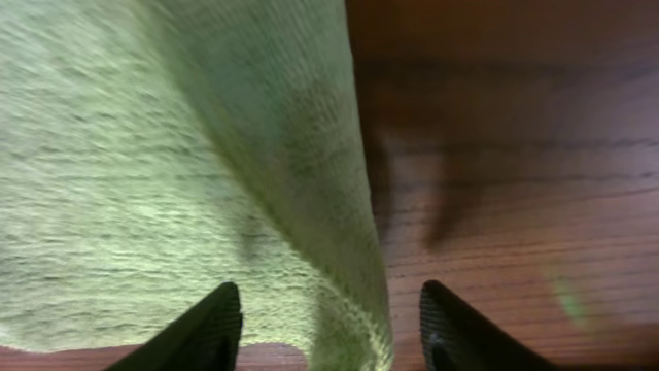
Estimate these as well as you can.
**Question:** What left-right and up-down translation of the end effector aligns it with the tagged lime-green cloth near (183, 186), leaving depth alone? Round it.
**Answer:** Left: 0.03 metres / up: 0.04 metres.

